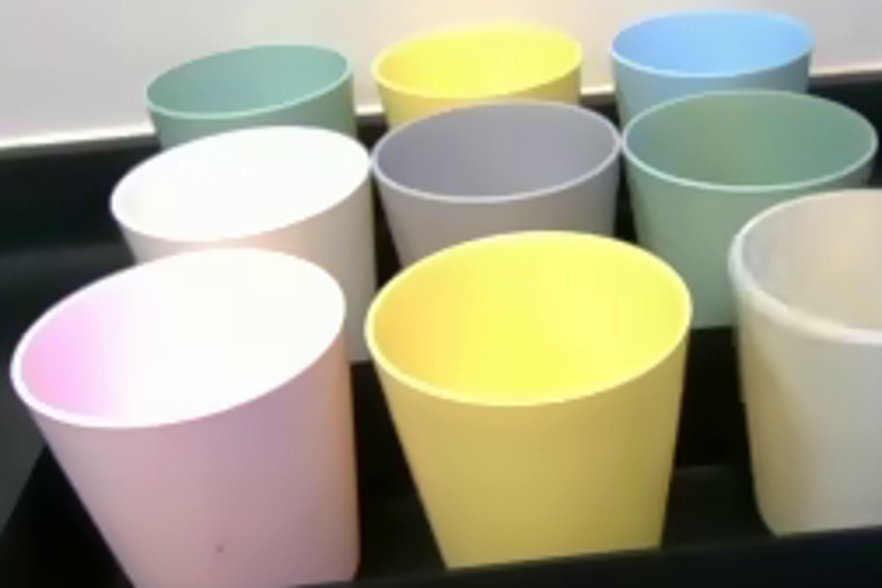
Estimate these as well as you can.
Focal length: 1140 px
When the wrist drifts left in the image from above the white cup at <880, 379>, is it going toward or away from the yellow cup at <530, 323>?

toward

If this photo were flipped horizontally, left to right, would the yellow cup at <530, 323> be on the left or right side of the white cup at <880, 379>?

right

